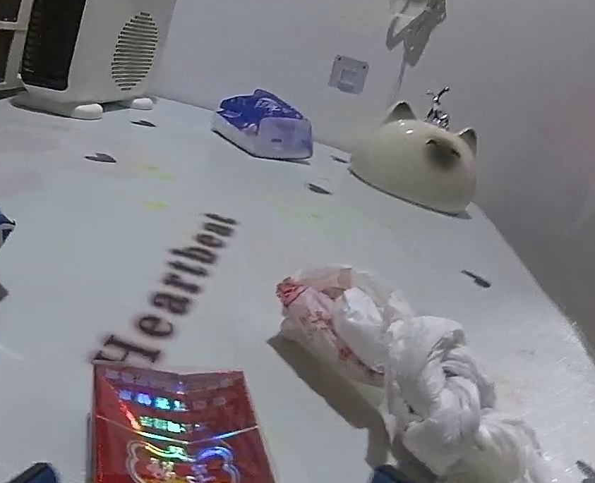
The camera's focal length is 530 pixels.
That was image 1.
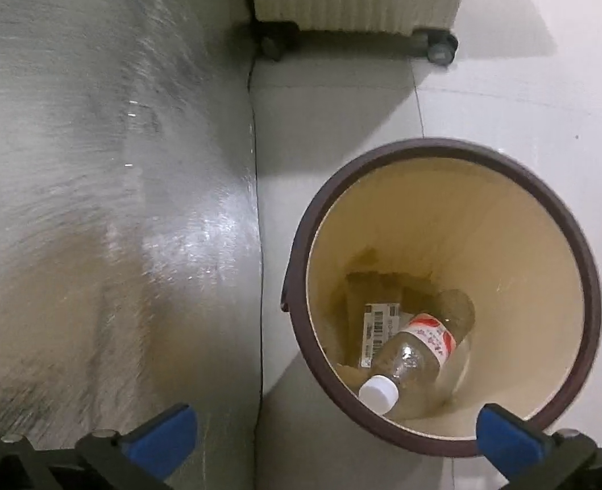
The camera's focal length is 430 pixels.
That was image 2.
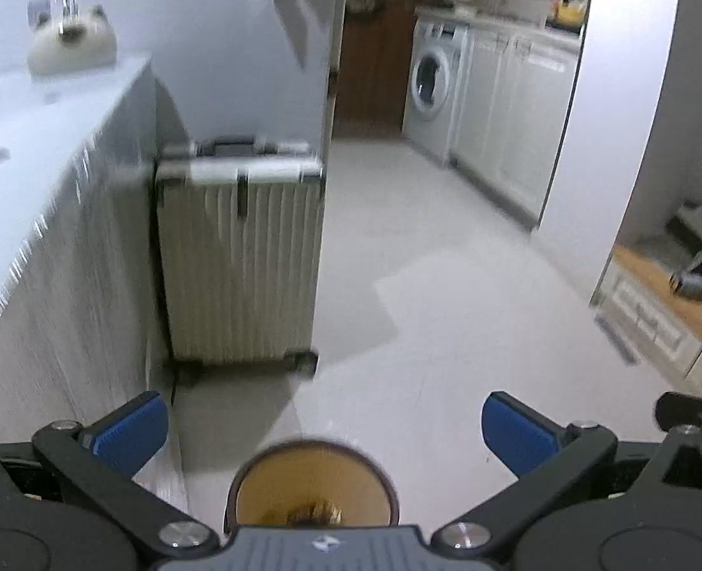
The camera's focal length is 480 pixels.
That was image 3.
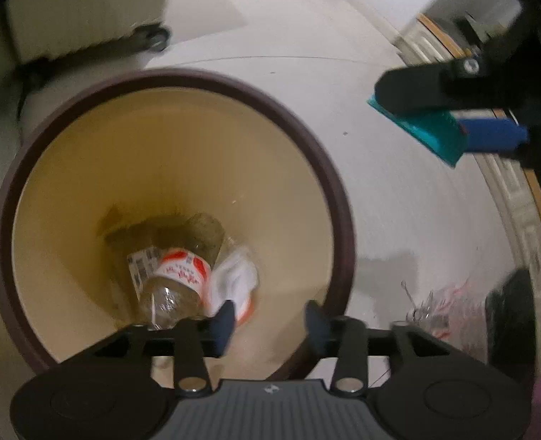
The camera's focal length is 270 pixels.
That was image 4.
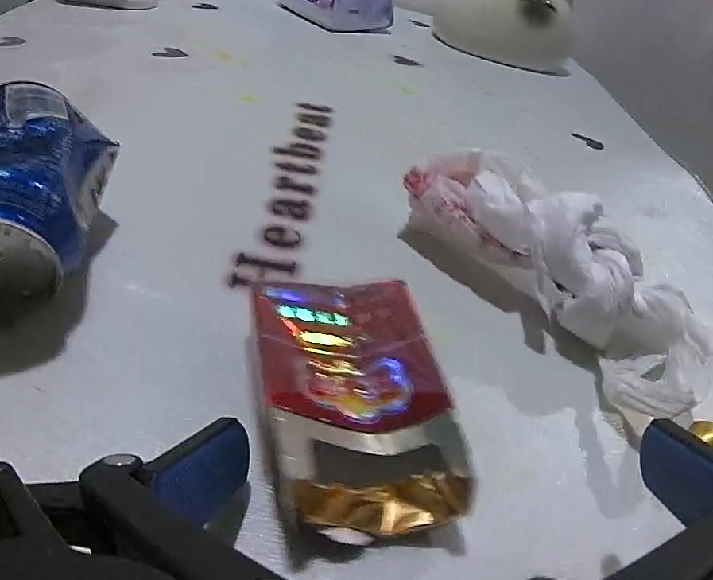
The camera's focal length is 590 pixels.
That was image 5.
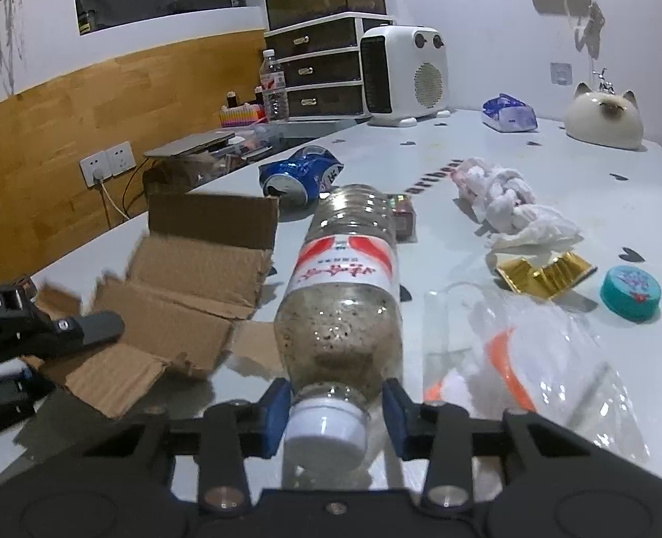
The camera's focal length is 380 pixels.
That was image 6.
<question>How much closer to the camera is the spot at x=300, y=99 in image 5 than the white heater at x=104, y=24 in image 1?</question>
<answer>0.150 m</answer>
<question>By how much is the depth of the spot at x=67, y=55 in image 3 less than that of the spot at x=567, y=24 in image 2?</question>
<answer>0.151 m</answer>
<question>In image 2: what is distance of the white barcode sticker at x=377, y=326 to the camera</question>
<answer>~0.461 m</answer>
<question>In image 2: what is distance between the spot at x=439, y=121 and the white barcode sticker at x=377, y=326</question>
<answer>~0.381 m</answer>
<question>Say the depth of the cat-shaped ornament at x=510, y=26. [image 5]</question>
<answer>~0.608 m</answer>
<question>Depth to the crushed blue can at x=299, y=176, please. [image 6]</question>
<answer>~0.396 m</answer>
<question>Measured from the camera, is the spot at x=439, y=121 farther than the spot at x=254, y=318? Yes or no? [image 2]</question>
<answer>yes</answer>
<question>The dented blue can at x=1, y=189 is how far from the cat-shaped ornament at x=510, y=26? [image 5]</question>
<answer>~0.594 m</answer>
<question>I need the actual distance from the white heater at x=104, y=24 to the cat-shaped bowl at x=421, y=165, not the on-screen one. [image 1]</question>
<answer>~0.415 m</answer>
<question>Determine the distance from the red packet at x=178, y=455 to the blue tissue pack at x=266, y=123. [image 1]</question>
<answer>~0.521 m</answer>
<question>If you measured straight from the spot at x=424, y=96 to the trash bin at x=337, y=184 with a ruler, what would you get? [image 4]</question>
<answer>~0.121 m</answer>
